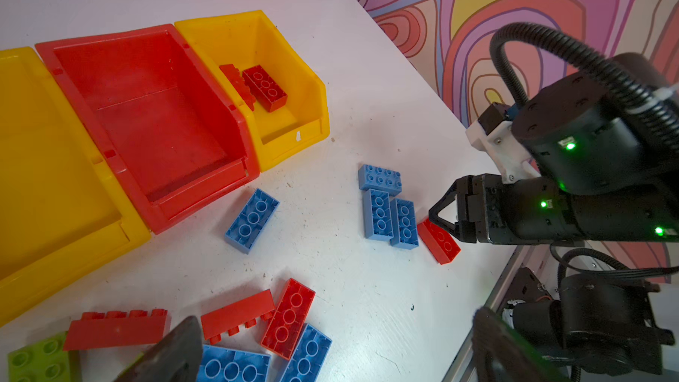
Relative to my fingers, the lime green lego at (45, 372) is on my left.
The straight-line distance between the gripper tips and the yellow bin at (50, 217) is 29.5 centimeters.
Depth-wise, along the approach, the lime green lego at (45, 372) lies in front of the fingers by 5.1 centimeters.
